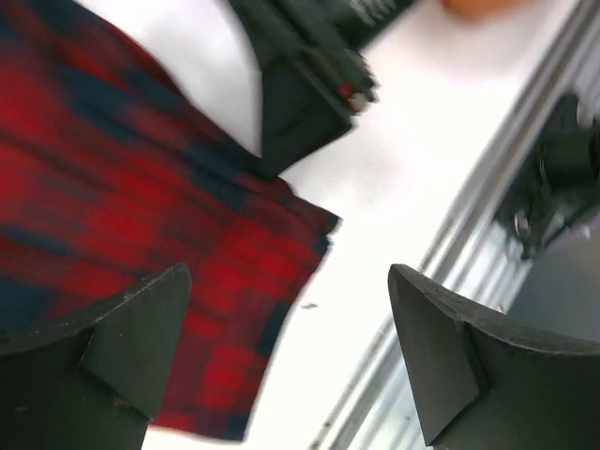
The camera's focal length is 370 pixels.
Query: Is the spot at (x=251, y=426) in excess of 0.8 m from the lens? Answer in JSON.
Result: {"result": false}
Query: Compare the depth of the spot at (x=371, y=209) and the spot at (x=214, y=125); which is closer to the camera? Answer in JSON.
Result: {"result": "spot at (x=214, y=125)"}
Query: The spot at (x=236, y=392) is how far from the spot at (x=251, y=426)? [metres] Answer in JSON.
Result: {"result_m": 0.039}
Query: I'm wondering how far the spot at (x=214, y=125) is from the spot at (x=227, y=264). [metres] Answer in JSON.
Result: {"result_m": 0.117}
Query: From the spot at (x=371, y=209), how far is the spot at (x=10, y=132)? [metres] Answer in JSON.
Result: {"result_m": 0.300}
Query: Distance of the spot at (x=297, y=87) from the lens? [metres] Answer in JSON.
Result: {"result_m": 0.226}
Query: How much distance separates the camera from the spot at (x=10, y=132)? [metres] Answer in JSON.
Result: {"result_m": 0.248}
